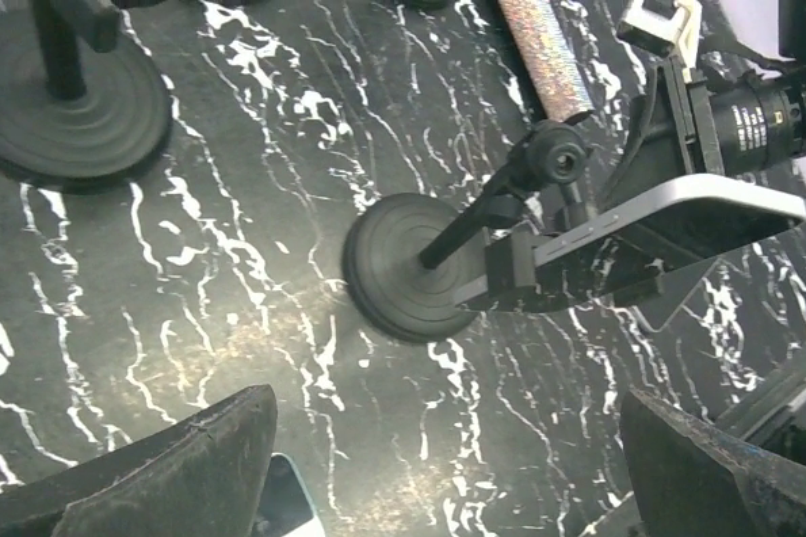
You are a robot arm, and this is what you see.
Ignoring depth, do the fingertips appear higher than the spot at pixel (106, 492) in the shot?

Yes.

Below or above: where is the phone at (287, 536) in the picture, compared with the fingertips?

In the picture, the phone at (287, 536) is below the fingertips.

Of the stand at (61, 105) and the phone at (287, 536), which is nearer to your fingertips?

The phone is closer.

